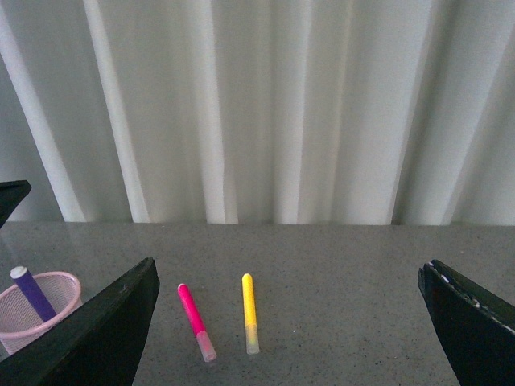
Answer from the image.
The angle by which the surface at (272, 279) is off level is 0 deg.
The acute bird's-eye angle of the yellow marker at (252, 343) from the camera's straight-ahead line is 5 deg.
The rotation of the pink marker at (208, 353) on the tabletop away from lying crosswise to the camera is 63 deg.
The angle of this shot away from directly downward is 61 deg.
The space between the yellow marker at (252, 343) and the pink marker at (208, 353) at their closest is 1.5 inches.
